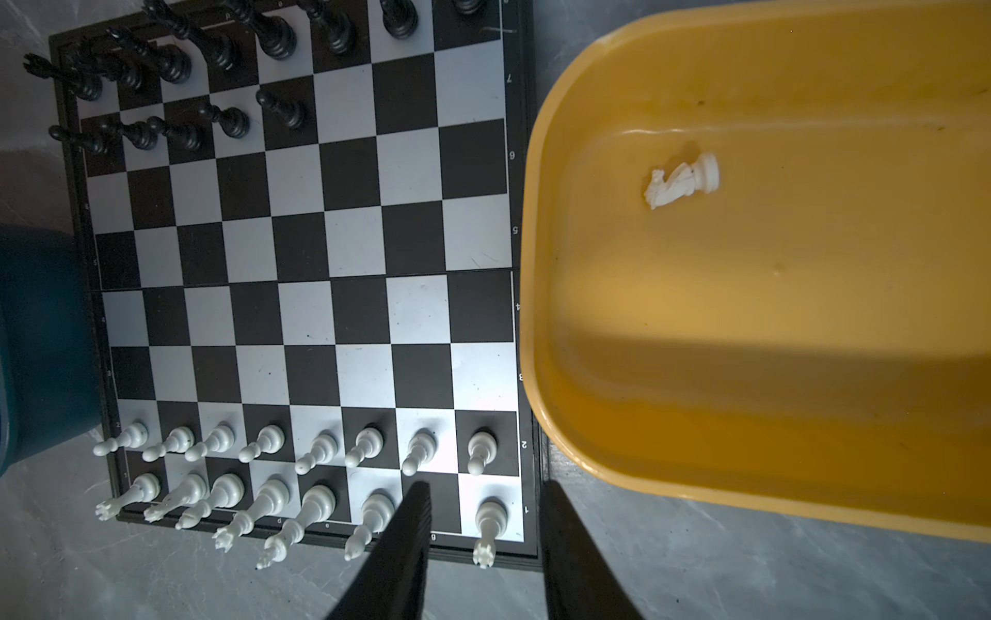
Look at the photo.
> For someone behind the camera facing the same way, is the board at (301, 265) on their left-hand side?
Yes.
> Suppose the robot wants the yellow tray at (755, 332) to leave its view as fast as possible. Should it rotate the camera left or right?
Left.
